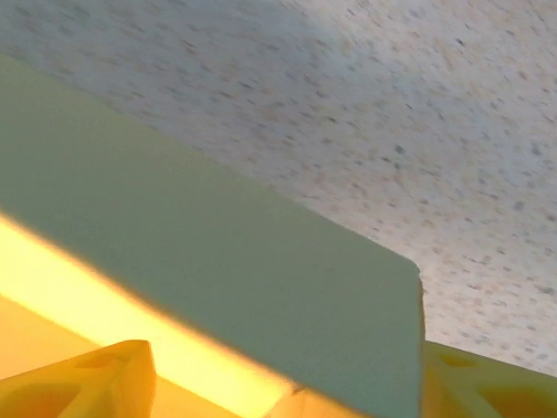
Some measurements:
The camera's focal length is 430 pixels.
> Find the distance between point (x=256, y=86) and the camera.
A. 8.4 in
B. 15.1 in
A. 8.4 in
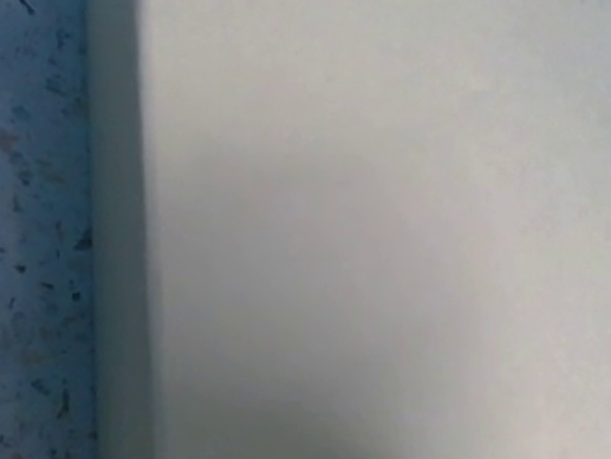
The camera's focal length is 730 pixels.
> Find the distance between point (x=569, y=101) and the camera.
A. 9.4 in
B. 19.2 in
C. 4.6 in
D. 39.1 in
C. 4.6 in
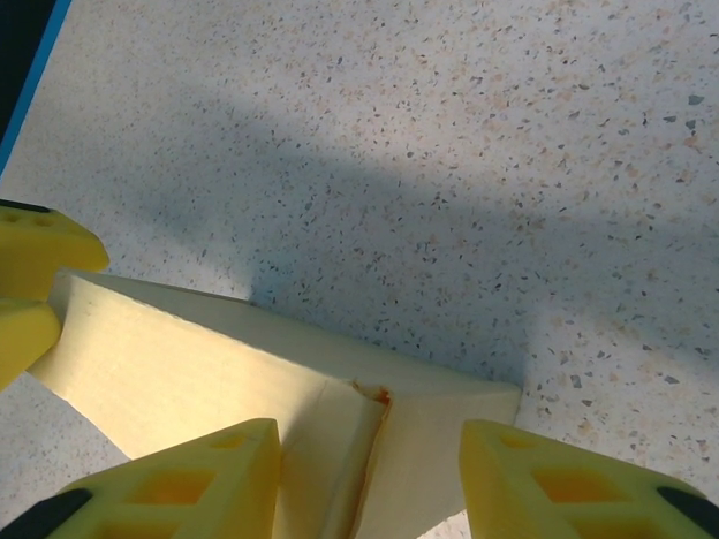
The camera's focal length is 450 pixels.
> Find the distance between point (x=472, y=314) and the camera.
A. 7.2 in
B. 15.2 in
A. 7.2 in
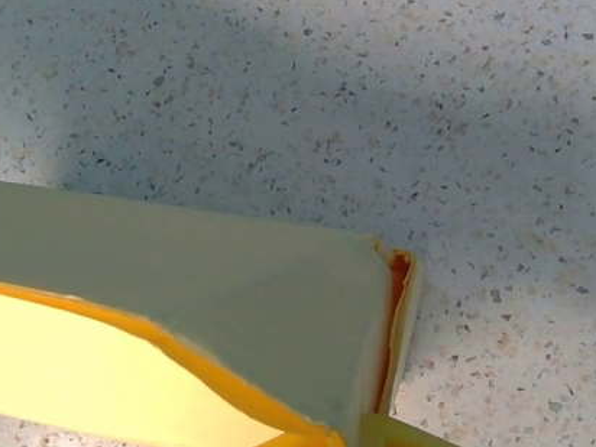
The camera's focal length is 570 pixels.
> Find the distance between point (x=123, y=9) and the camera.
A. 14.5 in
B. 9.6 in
B. 9.6 in
